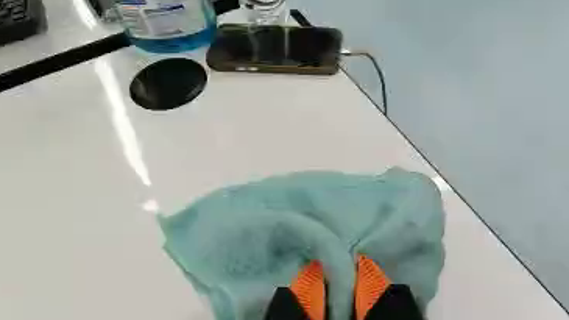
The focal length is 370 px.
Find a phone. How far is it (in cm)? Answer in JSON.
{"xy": [286, 49], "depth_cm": 45.8}
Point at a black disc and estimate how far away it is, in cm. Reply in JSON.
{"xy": [169, 83], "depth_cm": 44.0}
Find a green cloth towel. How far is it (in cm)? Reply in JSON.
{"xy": [240, 242], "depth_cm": 16.5}
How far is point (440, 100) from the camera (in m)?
1.541
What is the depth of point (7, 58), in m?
0.466
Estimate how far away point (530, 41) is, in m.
1.729
